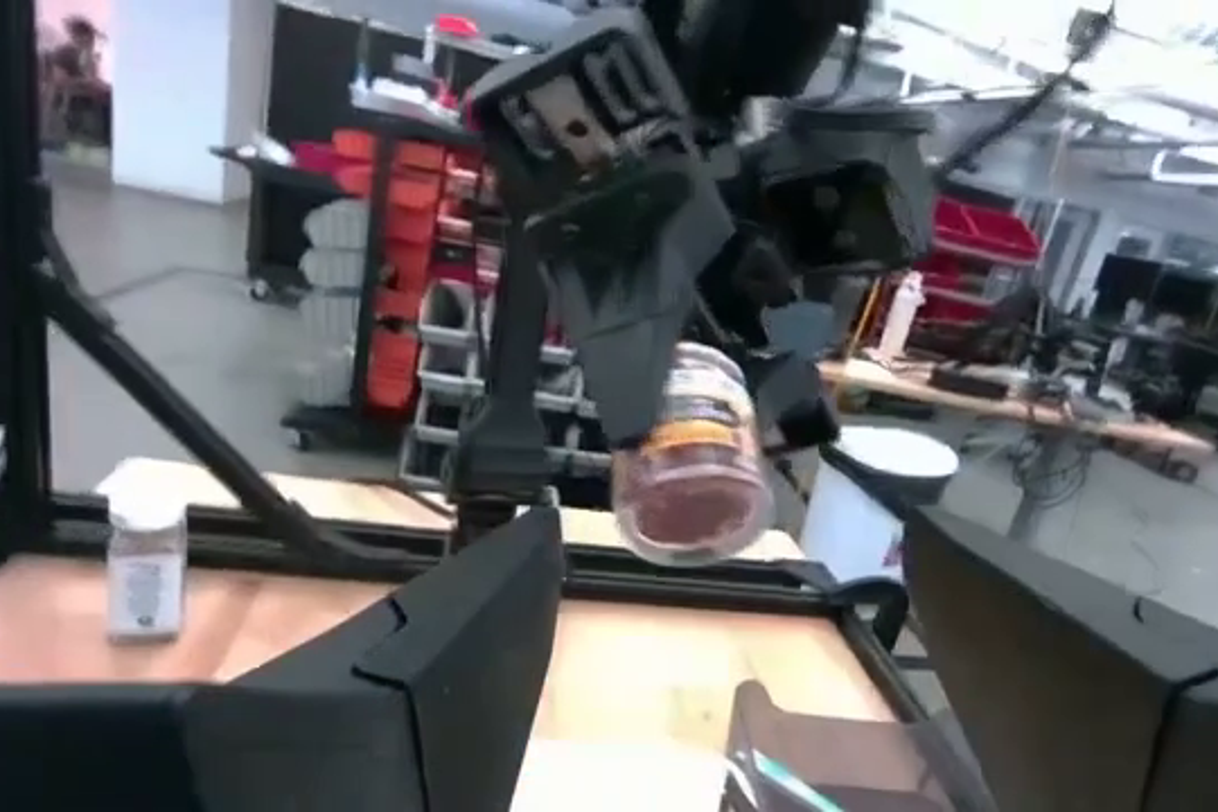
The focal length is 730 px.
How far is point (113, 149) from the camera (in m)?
4.61
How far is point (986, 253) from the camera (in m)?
5.07
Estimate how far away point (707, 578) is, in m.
0.76
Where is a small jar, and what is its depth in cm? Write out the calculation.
Position in the image: (689, 483)
Edges: (668, 378), (705, 564)
Apparent size = √((705 - 668)² + (564 - 378)²) = 190 px
Actual size ≈ 5.0 cm
Distance = focal length × actual size / apparent size = 730 × 5.0 / 190 = 19.2 cm
